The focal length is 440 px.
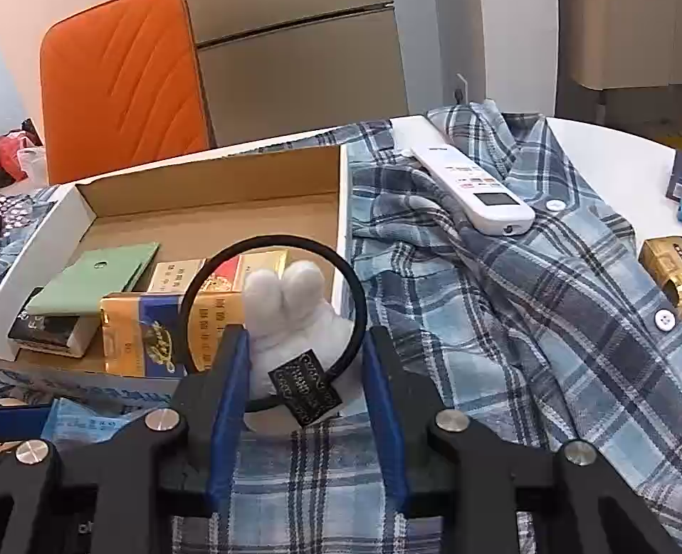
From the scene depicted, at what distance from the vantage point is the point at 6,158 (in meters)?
2.150

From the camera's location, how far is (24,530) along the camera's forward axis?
4.3cm

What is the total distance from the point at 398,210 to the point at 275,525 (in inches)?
8.25

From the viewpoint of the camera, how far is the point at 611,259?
215mm

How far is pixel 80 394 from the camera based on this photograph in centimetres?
21.4

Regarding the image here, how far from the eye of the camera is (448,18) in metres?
1.231

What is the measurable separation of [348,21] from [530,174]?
0.792 meters

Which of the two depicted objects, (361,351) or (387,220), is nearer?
(361,351)

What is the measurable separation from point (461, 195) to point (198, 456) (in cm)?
22.8

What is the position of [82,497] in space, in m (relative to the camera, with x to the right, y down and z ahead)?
(-0.043, 0.040, 0.059)

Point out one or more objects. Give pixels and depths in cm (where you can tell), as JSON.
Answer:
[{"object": "white plush hair tie", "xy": [294, 313]}, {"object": "white remote", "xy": [473, 184], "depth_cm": 26.9}, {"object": "orange chair", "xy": [124, 77], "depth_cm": 53.6}, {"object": "box", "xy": [201, 191], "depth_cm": 32.9}]

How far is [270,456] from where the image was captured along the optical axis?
19.1 centimetres

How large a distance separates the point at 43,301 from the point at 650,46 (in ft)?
5.152

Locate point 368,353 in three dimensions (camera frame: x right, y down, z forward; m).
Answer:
(0.007, 0.019, 0.107)

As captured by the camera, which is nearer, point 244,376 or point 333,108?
point 244,376

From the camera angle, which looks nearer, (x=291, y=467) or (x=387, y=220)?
(x=291, y=467)

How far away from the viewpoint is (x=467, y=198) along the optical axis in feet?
0.832

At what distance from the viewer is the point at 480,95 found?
1.167m
